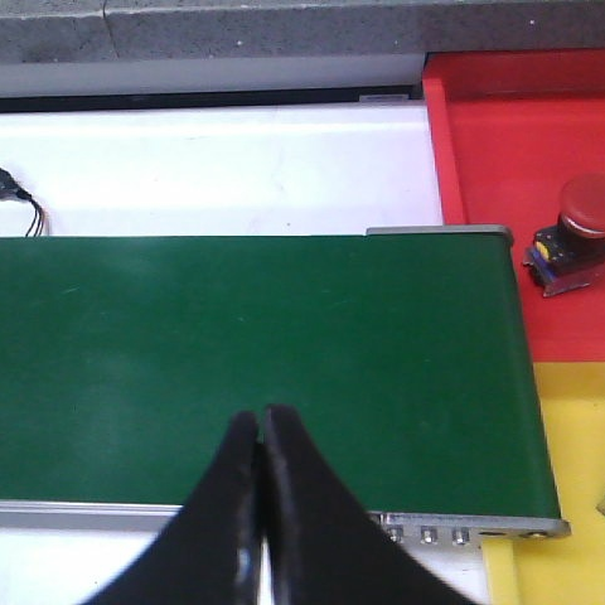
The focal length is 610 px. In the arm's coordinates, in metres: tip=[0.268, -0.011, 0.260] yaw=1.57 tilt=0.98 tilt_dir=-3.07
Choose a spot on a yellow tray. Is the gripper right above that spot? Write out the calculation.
Yellow tray: pixel (604, 409)
Going straight down, the gripper lands at: (315, 601)
Offset right in the image ≈ 0.163 m
Offset up in the image ≈ 0.096 m
Image right, in the arm's axes = (cos(yaw), sin(yaw)) = (cos(1.57), sin(1.57)) = (0.001, 1.000)
Image up, in the arm's axes = (-sin(yaw), cos(yaw)) = (-1.000, 0.001)
Move = offset right * image right + offset up * image up = 0.163 * (0.001, 1.000) + 0.096 * (-1.000, 0.001) = (-0.096, 0.163) m
New position = tip + move = (0.268, -0.011) + (-0.096, 0.163) = (0.172, 0.152) m
Length of the move = sqrt((-0.096)^2 + 0.163^2) = 0.189 m
Lined up (within 0.02 m)? 0.189 >= 0.02, so no
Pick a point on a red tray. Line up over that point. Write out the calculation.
Red tray: pixel (526, 122)
Going straight down, the gripper lands at: (315, 601)
Offset right in the image ≈ 0.176 m
Offset up in the image ≈ 0.313 m
Image right, in the arm's axes = (cos(yaw), sin(yaw)) = (cos(1.57), sin(1.57)) = (0.001, 1.000)
Image up, in the arm's axes = (-sin(yaw), cos(yaw)) = (-1.000, 0.001)
Move = offset right * image right + offset up * image up = 0.176 * (0.001, 1.000) + 0.313 * (-1.000, 0.001) = (-0.313, 0.176) m
New position = tip + move = (0.268, -0.011) + (-0.313, 0.176) = (-0.045, 0.165) m
Length of the move = sqrt((-0.313)^2 + 0.176^2) = 0.359 m
Lined up already (within 0.02 m)? 0.359 >= 0.02, so no
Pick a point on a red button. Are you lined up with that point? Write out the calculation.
Red button: pixel (595, 201)
Going straight down, the gripper lands at: (315, 601)
Offset right in the image ≈ 0.163 m
Offset up in the image ≈ 0.180 m
Image right, in the arm's axes = (cos(yaw), sin(yaw)) = (cos(1.57), sin(1.57)) = (0.001, 1.000)
Image up, in the arm's axes = (-sin(yaw), cos(yaw)) = (-1.000, 0.001)
Move = offset right * image right + offset up * image up = 0.163 * (0.001, 1.000) + 0.180 * (-1.000, 0.001) = (-0.180, 0.163) m
New position = tip + move = (0.268, -0.011) + (-0.180, 0.163) = (0.088, 0.152) m
Length of the move = sqrt((-0.180)^2 + 0.163^2) = 0.243 m
Lined up (within 0.02 m)? 0.243 >= 0.02, so no
